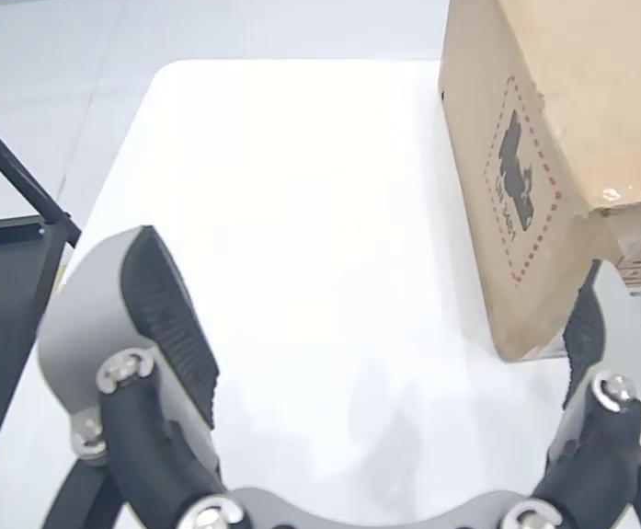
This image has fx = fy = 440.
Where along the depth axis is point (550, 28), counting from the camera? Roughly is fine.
Depth: 0.20 m.
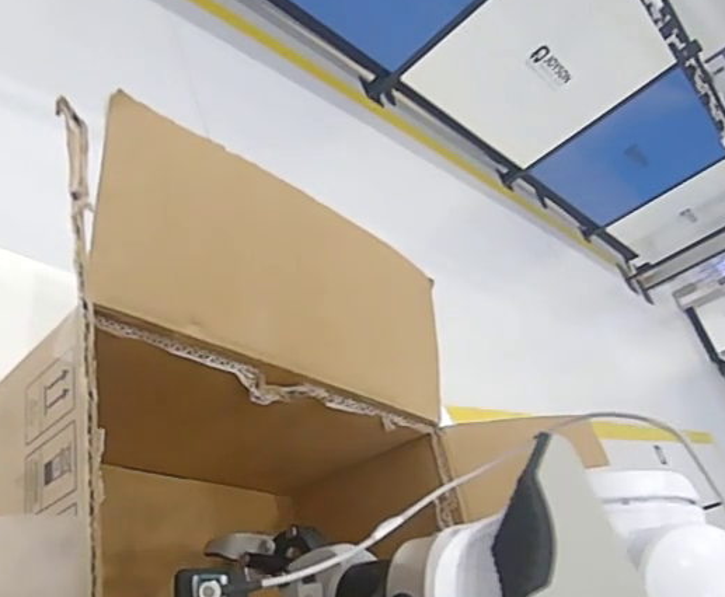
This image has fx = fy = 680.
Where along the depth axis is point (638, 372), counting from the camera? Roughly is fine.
Depth: 4.60 m.
